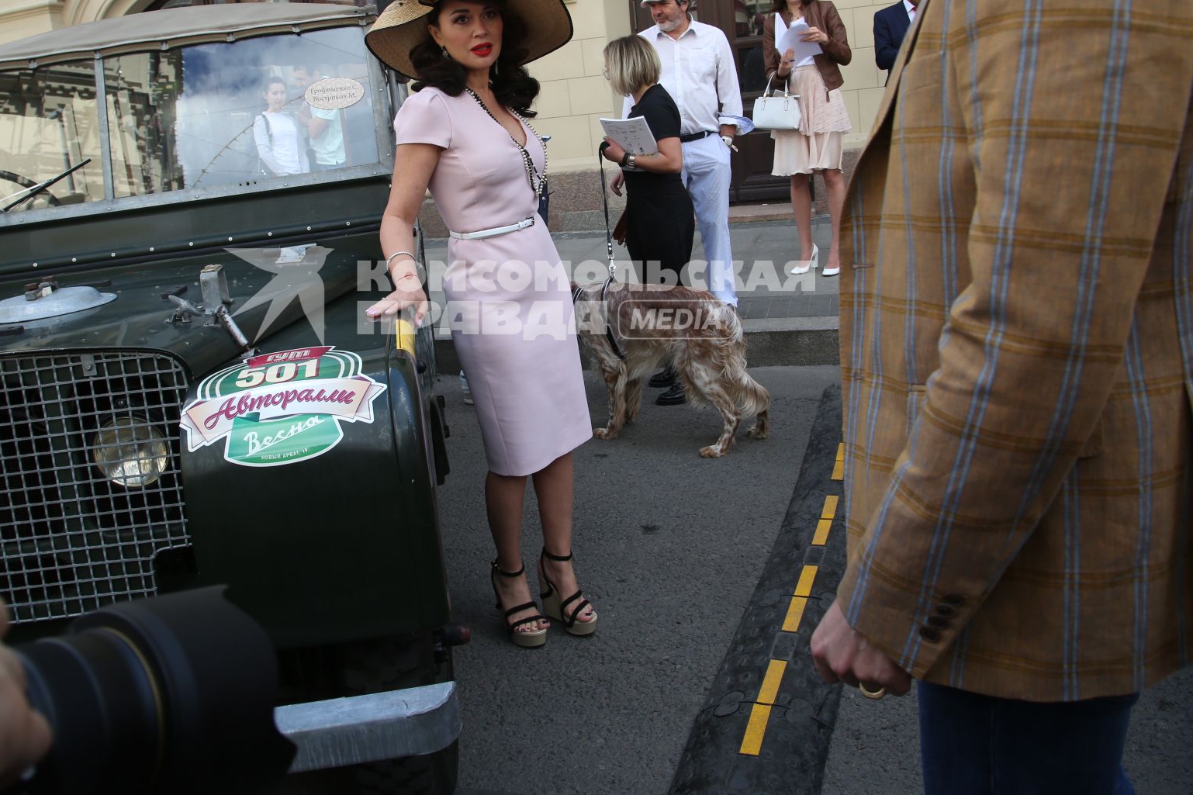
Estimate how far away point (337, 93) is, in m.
3.83
